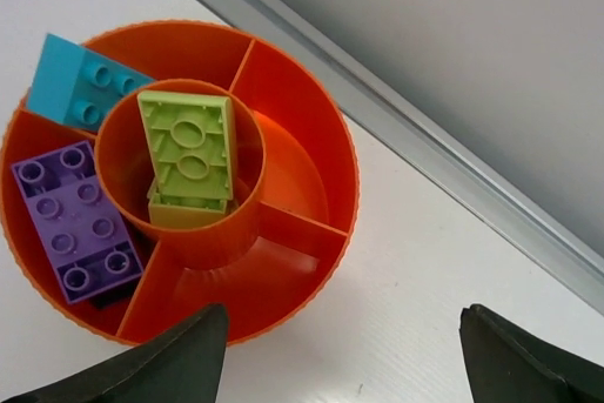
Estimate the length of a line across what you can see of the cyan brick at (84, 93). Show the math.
Actual size ≈ 3.0 cm
Endpoints: (70, 126), (100, 56)
Apparent size = sqrt((100 - 70)^2 + (126 - 56)^2) = 76 px
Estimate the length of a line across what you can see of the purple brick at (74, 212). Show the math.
Actual size ≈ 6.2 cm
Endpoints: (49, 153), (107, 290)
Apparent size = sqrt((107 - 49)^2 + (290 - 153)^2) = 149 px
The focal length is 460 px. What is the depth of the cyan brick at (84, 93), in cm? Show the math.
Depth = focal length * actual size / apparent size = 460 * 3.0 / 76 = 18.2 cm
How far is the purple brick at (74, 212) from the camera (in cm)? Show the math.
Depth = focal length * actual size / apparent size = 460 * 6.2 / 149 = 19.1 cm
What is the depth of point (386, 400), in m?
0.29
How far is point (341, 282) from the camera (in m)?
0.30
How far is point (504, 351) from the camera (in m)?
0.11
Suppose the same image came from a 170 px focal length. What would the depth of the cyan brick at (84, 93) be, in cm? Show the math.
Depth = focal length * actual size / apparent size = 170 * 3.0 / 76 = 6.7 cm
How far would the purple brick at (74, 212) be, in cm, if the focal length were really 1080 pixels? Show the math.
Depth = focal length * actual size / apparent size = 1080 * 6.2 / 149 = 44.9 cm
